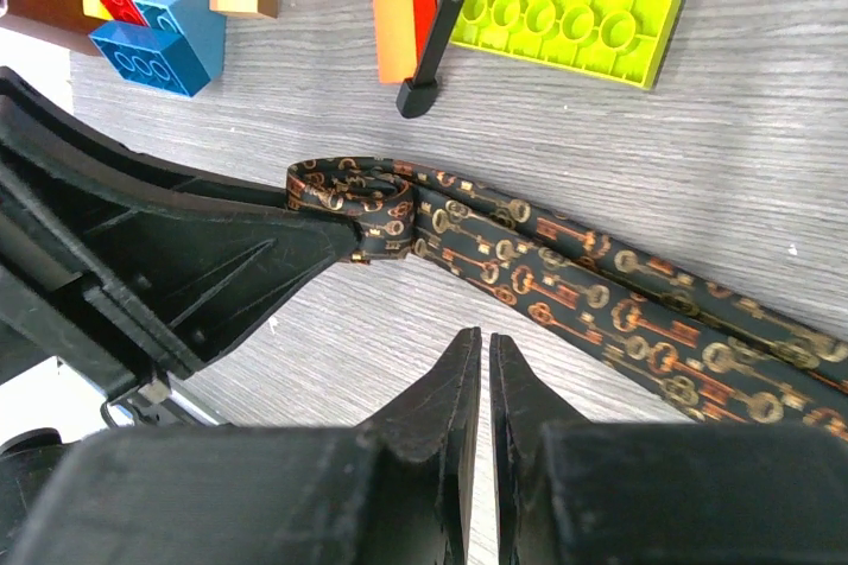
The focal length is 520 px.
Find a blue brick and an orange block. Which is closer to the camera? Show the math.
Blue brick: pixel (151, 56), depth ≈ 30.8 cm
Orange block: pixel (399, 58), depth ≈ 23.1 cm
Comparison: 23.1 < 30.8
Closer to the camera: orange block
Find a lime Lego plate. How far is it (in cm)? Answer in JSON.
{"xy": [599, 38], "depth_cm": 18.7}
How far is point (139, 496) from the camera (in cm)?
3.1
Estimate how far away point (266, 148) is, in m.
0.318
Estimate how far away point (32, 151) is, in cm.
13.3
